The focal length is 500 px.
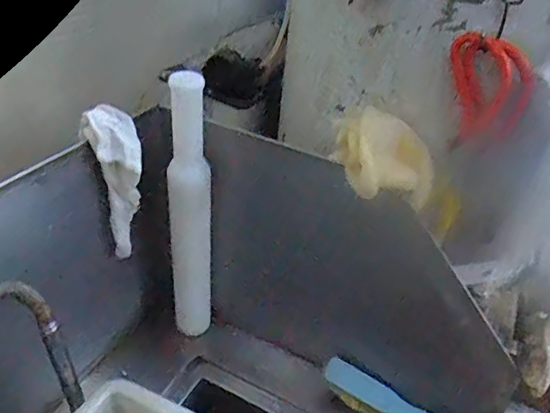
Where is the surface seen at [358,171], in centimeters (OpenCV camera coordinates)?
(8.4, -3.5, 50.7)

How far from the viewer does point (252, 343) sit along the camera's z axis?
2.386 feet

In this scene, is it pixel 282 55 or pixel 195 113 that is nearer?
pixel 195 113

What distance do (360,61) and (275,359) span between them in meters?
0.420

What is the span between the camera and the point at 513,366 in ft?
1.872

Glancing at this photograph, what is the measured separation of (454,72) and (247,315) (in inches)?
16.63

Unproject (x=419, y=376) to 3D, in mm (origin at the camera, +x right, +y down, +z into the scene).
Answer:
(185, 217, 642)

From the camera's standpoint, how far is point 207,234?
651 mm

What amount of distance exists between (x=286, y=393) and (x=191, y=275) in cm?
20.6

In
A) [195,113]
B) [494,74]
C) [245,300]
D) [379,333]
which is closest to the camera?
[494,74]

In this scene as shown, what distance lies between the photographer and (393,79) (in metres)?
0.530

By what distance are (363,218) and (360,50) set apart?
0.182 metres

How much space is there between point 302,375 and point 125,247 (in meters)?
0.296

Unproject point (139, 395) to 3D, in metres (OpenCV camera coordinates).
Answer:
(-0.143, 0.200, 0.530)

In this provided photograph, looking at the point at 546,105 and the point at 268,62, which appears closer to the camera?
the point at 546,105

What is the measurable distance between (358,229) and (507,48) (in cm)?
24.2

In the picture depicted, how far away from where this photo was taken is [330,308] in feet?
2.176

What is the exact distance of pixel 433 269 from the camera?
556 millimetres

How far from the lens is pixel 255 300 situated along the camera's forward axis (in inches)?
27.72

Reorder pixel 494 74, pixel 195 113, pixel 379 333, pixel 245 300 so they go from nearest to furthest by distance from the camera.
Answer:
pixel 494 74, pixel 195 113, pixel 379 333, pixel 245 300

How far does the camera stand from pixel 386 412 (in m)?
0.644

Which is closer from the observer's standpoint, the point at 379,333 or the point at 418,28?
the point at 418,28

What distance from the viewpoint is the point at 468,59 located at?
0.481 m
